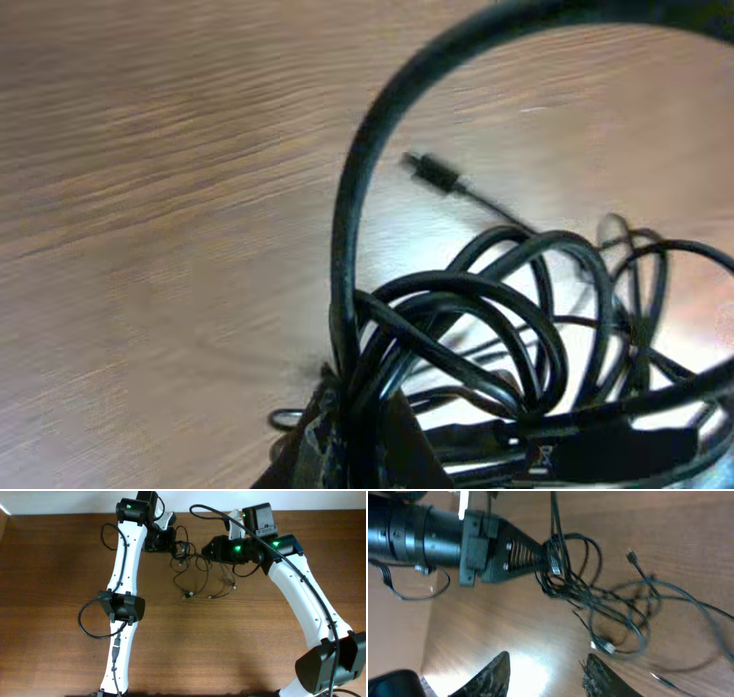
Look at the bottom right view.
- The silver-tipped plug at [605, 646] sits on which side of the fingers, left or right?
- That's right.
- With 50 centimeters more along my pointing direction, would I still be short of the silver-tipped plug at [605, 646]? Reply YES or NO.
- NO
